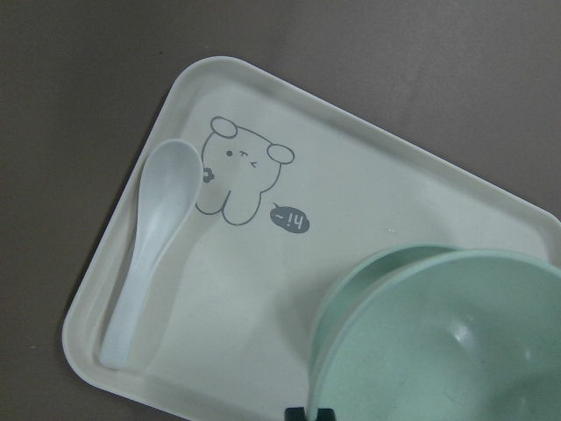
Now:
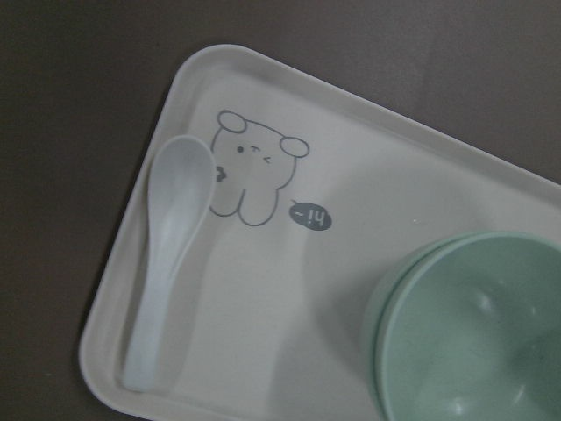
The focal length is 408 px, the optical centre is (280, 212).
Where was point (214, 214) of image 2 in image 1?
[199, 212]
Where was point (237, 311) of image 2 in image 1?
[215, 304]
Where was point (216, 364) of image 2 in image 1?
[190, 351]
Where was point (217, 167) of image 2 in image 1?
[206, 169]
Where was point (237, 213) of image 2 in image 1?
[220, 212]
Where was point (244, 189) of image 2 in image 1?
[229, 191]
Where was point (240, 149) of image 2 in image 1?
[229, 153]
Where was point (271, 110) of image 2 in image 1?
[260, 118]
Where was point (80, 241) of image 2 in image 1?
[74, 228]
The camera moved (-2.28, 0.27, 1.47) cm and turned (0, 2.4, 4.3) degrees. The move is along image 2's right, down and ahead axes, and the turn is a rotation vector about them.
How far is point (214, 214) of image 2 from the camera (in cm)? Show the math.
Same point in image 1: (199, 212)
Lens distortion: small
Corrected for the turn = (199, 212) rotated by (0, -2.4, -4.3) degrees = (181, 219)
Parallax in x = 181 − 214 = -33 px
Pixels from centre = 181 − 280 = -99 px
Depth = (focal length × move right − pixels from centre × move ahead) ÷ parallax = (408 × (-2.28) − (-99) × 1.47) ÷ (-33) = (-930.24 − (-145.53)) ÷ (-33) = -784.71 ÷ (-33) = 23.8 cm
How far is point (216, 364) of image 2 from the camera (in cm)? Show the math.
Same point in image 1: (190, 351)
Lens distortion: small
Corrected for the turn = (190, 351) rotated by (0, -2.4, -4.3) degrees = (183, 359)
Parallax in x = 183 − 216 = -33 px
Pixels from centre = 183 − 280 = -97 px
Depth = (focal length × move right − pixels from centre × move ahead) ÷ parallax = (408 × (-2.28) − (-97) × 1.47) ÷ (-33) = (-930.24 − (-142.59)) ÷ (-33) = -787.65 ÷ (-33) = 23.9 cm
